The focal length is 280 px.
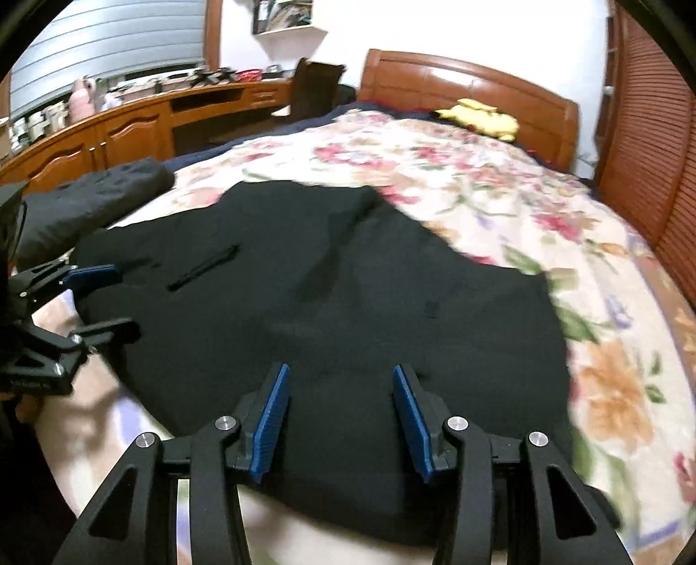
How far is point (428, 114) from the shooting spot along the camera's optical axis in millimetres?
1346

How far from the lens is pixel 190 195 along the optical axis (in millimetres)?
479

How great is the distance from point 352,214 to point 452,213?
255 mm

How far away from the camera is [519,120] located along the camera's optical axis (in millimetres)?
1289

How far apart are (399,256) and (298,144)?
0.725 meters

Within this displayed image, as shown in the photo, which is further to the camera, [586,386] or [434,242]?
[434,242]

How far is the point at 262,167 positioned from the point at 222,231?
14.42 inches

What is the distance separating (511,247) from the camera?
0.413 meters

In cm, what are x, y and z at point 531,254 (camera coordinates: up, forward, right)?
(4.9, 39.9, 28.9)

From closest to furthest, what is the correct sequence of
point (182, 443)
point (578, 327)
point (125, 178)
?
point (182, 443)
point (578, 327)
point (125, 178)

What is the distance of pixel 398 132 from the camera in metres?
1.185

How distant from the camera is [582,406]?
0.556 ft

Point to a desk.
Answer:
(116, 130)

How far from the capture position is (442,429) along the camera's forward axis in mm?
75

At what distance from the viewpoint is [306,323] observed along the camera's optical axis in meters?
0.199

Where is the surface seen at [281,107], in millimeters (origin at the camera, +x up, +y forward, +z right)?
(1158, 1649, -423)

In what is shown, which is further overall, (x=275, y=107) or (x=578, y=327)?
(x=275, y=107)
